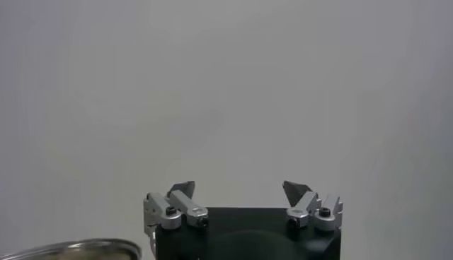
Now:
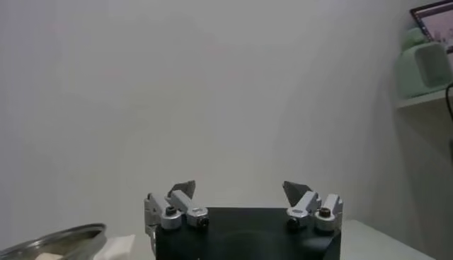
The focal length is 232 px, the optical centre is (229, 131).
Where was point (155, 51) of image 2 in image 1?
[228, 62]
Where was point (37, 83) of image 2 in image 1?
[116, 82]
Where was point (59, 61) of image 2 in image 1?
[138, 64]
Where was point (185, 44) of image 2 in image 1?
[262, 55]
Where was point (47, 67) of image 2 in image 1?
[127, 69]
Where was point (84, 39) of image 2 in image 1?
[163, 44]
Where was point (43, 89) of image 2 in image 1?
[120, 89]
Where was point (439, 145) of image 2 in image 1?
out of view
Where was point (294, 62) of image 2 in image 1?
[398, 89]
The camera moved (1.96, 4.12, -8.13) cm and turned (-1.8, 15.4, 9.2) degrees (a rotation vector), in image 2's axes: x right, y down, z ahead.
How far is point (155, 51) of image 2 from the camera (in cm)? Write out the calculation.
Same point in image 1: (228, 62)
Lens distortion: small
With the camera's turn undone = (228, 62) rotated by (1.8, -15.4, -9.2) degrees = (151, 57)
Shift in y = 57 - 51 = 6 px, too small to triangulate
Depth by eye ≈ 65.7 cm
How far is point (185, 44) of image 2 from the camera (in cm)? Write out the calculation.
Same point in image 1: (262, 55)
Lens distortion: small
With the camera's turn undone = (262, 55) rotated by (1.8, -15.4, -9.2) degrees = (186, 47)
Shift in y = 47 - 44 = 3 px, too small to triangulate
Depth by eye ≈ 66.4 cm
